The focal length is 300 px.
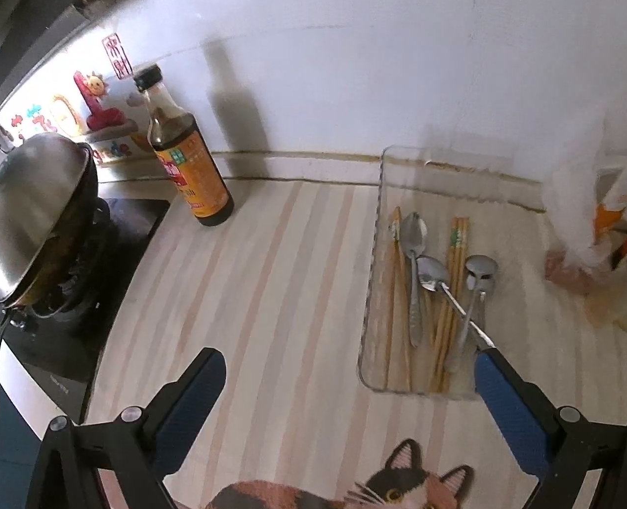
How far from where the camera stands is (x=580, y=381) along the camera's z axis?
0.23 metres

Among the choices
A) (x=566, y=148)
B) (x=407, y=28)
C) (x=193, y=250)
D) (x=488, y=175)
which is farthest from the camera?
(x=193, y=250)

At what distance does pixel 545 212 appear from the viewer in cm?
35.7

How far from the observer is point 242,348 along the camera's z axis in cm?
33.0

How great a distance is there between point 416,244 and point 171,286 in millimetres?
334

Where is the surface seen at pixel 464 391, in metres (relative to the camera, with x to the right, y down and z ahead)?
(0.154, 0.144, 0.264)

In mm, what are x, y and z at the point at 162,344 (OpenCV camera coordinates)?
(-199, 114, 346)

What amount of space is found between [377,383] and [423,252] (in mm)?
170

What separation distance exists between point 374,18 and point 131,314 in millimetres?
478

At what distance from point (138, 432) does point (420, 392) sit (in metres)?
0.28

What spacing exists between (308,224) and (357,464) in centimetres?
29.9

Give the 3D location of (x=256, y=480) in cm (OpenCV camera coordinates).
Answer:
(-6.7, 23.3, 24.8)

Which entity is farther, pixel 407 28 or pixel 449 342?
pixel 449 342

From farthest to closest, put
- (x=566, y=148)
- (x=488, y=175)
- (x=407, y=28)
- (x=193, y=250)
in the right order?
(x=193, y=250) > (x=488, y=175) > (x=566, y=148) > (x=407, y=28)

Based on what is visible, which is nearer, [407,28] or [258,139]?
[407,28]

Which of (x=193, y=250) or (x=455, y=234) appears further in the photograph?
(x=193, y=250)

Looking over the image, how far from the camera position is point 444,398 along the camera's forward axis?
0.871ft

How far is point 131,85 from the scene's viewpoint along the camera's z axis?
362 millimetres

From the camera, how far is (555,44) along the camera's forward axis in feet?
0.58

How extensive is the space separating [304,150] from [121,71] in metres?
0.33

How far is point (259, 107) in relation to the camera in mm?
372

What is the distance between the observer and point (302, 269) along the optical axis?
0.37 meters

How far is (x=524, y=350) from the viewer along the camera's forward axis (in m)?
0.27
